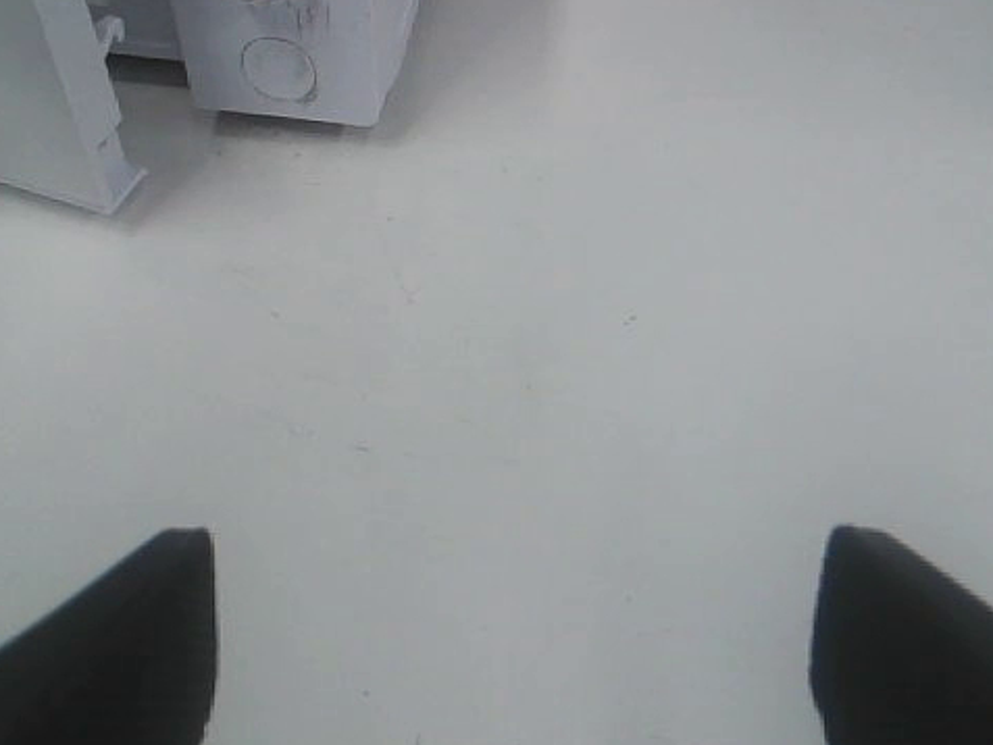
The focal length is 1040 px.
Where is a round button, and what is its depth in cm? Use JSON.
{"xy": [277, 65], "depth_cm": 49.3}
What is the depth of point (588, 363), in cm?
44.9
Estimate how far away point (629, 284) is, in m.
0.48
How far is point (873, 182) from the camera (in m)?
0.54
